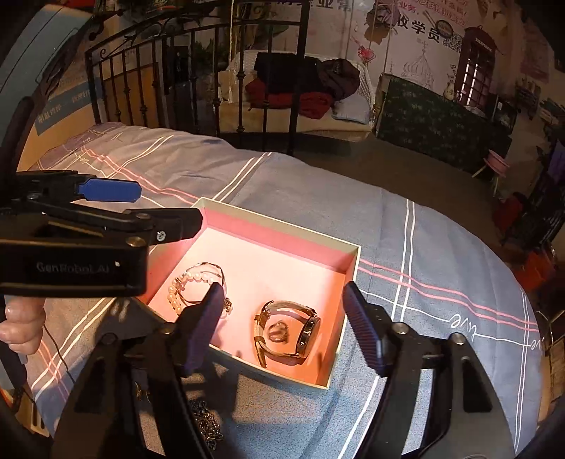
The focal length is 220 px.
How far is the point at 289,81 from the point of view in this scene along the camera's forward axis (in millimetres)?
1267

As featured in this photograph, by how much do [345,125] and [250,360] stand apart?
4.515 ft

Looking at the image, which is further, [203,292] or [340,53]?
[340,53]

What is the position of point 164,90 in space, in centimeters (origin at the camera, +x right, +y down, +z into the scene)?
(-76.7, -89.4, 105.5)

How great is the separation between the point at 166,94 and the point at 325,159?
49.55 inches

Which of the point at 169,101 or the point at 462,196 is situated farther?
the point at 462,196

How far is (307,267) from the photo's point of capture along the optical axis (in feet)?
0.843

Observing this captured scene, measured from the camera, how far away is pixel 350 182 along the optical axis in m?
0.411

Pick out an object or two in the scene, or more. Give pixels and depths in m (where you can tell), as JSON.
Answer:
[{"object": "silver bangle", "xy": [211, 267]}, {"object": "iron bed rail", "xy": [197, 81]}, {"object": "dark chain", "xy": [206, 421]}, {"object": "pearl bracelet", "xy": [177, 293]}, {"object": "wristwatch", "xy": [303, 333], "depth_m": 0.167}, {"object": "pink-lined open box", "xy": [279, 234], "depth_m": 0.253}]

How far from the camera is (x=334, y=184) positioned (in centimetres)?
39.9

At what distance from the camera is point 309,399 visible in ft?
0.495

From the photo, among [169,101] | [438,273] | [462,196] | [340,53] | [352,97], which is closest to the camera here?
[438,273]

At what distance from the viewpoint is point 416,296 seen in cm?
23.0

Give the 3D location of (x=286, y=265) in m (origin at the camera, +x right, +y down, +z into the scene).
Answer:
(0.005, 0.045, 0.258)

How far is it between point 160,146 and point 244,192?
1.062ft

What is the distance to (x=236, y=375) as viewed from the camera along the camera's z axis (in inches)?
6.40

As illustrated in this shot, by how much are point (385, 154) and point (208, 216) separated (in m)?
1.990

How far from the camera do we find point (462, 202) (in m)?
1.392
